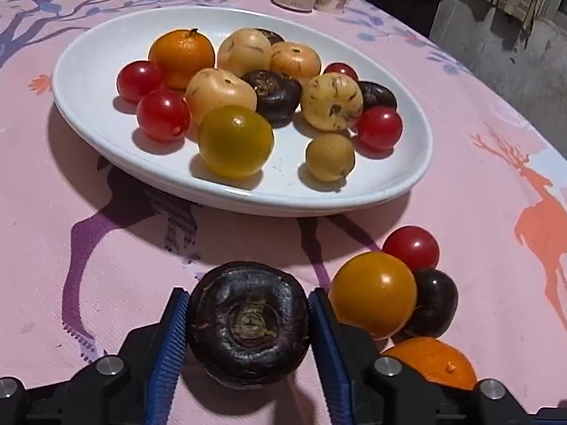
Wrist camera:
Prompt: Give me the width of the yellow tomato at (235, 137), please.
Response: That'd be about 3.5cm.

Prompt: Could a parallel gripper set to 6cm close around the dark wrinkled fruit at (247, 311)? (Y/N)
Response: Y

Prompt: Quick one: depth of the white plate?
Response: I'd say 21.9cm.

Prompt: I want to know how far the yellow tomato at (235, 137) is from the camera.
Response: Its depth is about 16.3cm.

